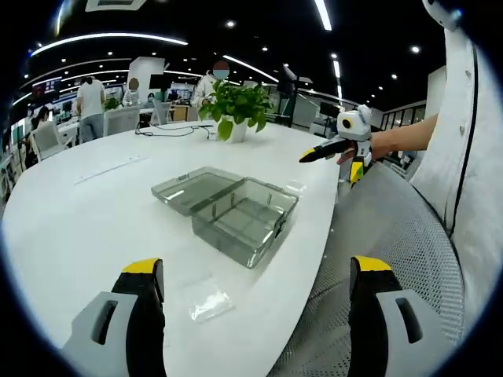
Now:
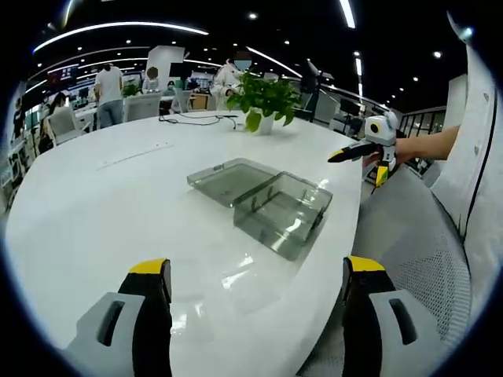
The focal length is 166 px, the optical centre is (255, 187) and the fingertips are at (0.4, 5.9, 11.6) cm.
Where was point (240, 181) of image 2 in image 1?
[203, 189]
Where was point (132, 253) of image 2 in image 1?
[102, 262]
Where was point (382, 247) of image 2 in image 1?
[362, 248]
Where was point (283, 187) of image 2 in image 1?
[248, 193]
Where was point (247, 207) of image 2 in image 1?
[208, 216]
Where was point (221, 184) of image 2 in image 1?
[184, 193]
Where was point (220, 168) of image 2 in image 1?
[185, 178]
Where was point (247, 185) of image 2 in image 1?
[208, 193]
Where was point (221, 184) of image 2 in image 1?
[184, 194]
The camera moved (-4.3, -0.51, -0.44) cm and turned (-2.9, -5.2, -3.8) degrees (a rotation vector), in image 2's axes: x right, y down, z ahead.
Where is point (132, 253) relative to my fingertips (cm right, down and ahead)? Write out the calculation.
Same point in image 1: (102, 262)
Lens distortion: too large to triangulate
Estimated depth ≈ 16.6 cm
Right of the camera ≈ -16.7 cm
Down from the camera ≈ 8.9 cm
From the fingertips = (right, down, depth) − fingertips = (-16.7, 8.9, 16.6) − (0.4, 5.9, 11.6) = (-17.1, 3.0, 5.0) cm
Would closing now pinch that exact spot? no
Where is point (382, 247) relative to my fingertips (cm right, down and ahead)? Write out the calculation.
Same point in image 1: (362, 248)
Lens distortion: too large to triangulate
Estimated depth ≈ 20.9 cm
Right of the camera ≈ 21.8 cm
Down from the camera ≈ 10.3 cm
From the fingertips = (right, down, depth) − fingertips = (21.8, 10.3, 20.9) − (0.4, 5.9, 11.6) = (21.4, 4.4, 9.3) cm
Would closing now pinch that exact spot? no
